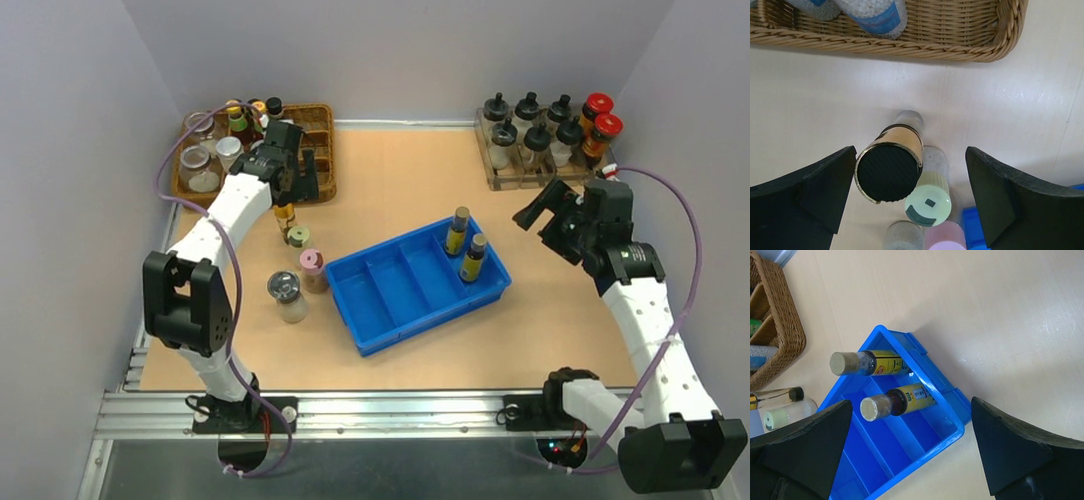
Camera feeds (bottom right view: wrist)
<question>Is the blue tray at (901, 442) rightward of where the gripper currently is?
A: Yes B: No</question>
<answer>B</answer>
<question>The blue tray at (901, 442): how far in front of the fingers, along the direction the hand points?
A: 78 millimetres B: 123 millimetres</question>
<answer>A</answer>
